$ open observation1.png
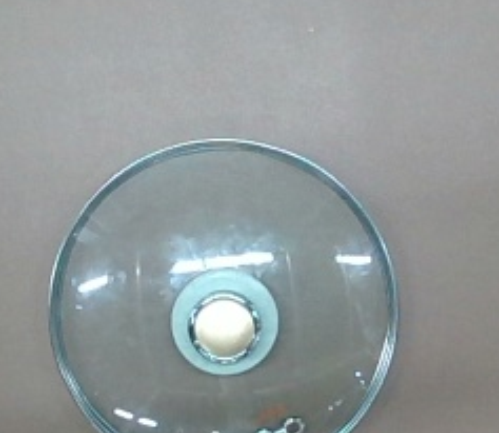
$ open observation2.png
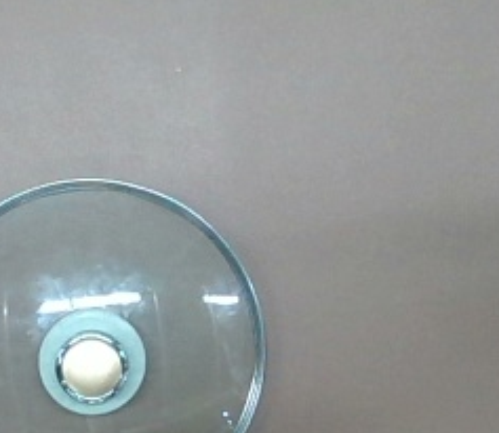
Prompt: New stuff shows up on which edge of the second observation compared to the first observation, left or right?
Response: right

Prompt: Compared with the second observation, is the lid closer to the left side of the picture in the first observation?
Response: no

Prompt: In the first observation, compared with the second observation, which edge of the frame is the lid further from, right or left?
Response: left

